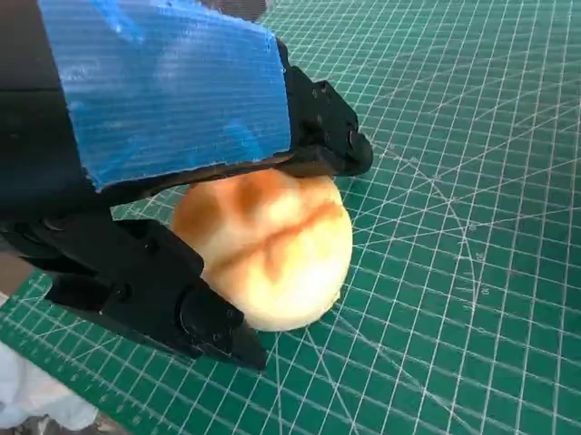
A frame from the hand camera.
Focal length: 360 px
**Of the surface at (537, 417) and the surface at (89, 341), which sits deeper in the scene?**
the surface at (89, 341)

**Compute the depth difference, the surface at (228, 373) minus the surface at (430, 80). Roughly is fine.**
approximately -0.07 meters

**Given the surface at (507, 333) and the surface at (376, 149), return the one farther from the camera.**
the surface at (376, 149)

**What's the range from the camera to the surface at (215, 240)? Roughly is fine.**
approximately 0.13 meters

